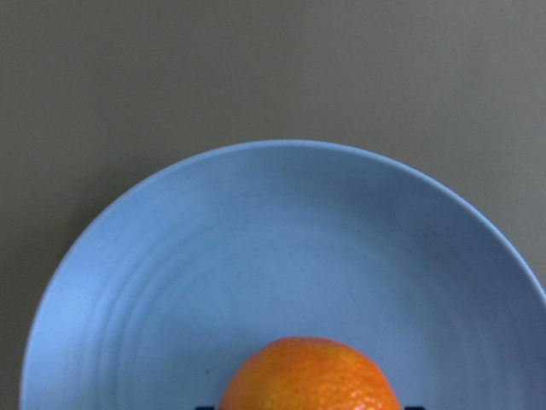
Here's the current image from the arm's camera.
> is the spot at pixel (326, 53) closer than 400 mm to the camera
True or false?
True
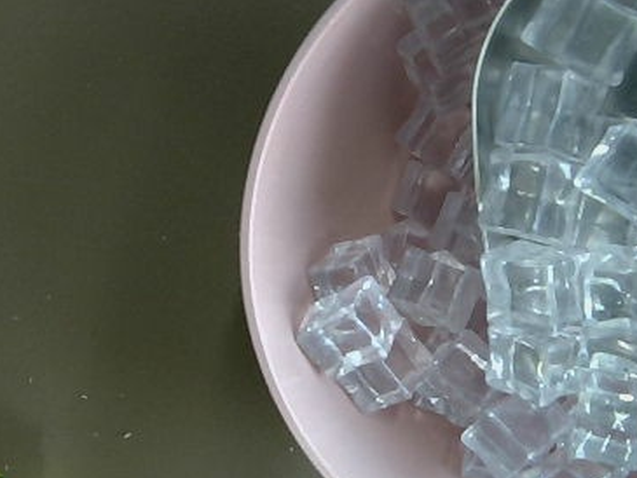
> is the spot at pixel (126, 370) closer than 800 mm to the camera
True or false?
True
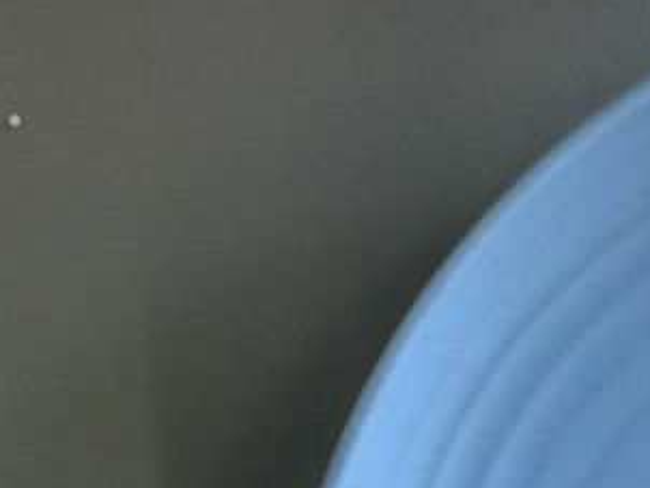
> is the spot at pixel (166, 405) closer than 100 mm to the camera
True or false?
False
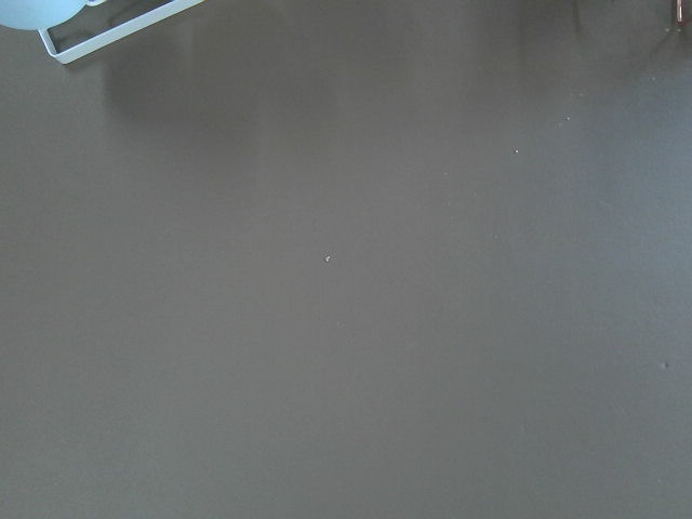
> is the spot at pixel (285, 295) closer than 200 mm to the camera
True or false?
False
